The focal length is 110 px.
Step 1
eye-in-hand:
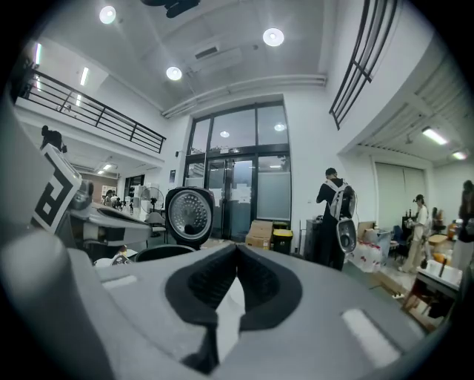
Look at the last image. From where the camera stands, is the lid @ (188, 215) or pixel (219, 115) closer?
Going with the lid @ (188, 215).
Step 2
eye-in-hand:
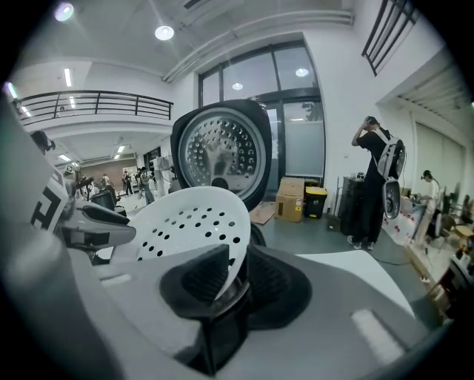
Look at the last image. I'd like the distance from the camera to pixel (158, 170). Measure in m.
Estimated at 3.70m.
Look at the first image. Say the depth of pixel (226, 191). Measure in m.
Roughly 3.22m from the viewpoint.
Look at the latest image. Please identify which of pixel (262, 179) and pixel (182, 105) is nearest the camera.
Pixel (262, 179) is closest.
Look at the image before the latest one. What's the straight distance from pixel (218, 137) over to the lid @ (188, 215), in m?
roughly 3.63m
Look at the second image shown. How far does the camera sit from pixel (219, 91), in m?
It's roughly 2.66m from the lens.
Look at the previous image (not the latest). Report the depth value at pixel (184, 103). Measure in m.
About 3.28m.
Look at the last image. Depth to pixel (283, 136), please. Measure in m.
About 2.32m.
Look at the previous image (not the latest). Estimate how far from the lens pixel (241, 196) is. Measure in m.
That's 3.08m.
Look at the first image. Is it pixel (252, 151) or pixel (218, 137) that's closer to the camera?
Pixel (252, 151) is closer to the camera.
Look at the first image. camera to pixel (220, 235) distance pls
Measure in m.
3.13m from the camera.
